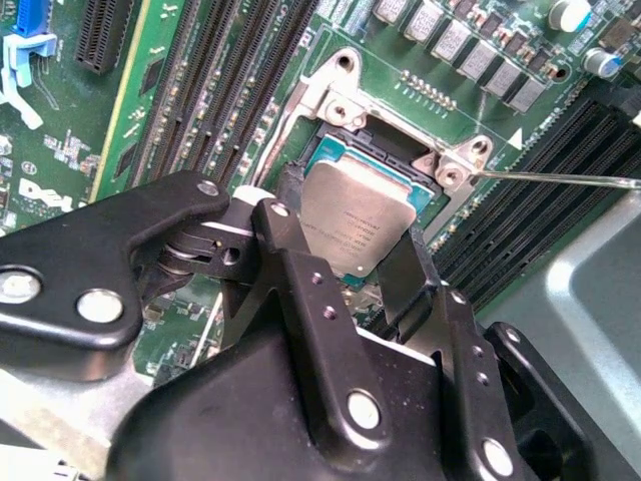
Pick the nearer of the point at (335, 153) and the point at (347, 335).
the point at (347, 335)
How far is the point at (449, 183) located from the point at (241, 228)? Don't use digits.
eight centimetres
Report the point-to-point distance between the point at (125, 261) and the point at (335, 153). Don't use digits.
eight centimetres
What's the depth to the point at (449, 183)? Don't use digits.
fourteen centimetres
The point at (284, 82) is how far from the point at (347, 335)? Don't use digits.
nine centimetres
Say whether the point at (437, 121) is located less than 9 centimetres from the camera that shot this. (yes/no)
no
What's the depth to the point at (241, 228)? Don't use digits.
eleven centimetres
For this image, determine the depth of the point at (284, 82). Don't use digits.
thirteen centimetres
